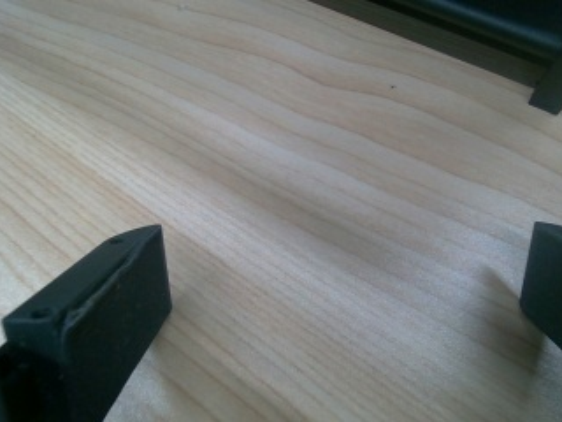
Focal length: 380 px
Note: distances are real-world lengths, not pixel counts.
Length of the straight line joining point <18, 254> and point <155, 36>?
About 8.5 cm, straight-line.
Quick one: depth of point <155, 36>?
Somewhere near 13.9 cm.
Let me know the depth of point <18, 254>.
Depth: 10.3 cm.
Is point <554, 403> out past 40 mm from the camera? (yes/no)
yes
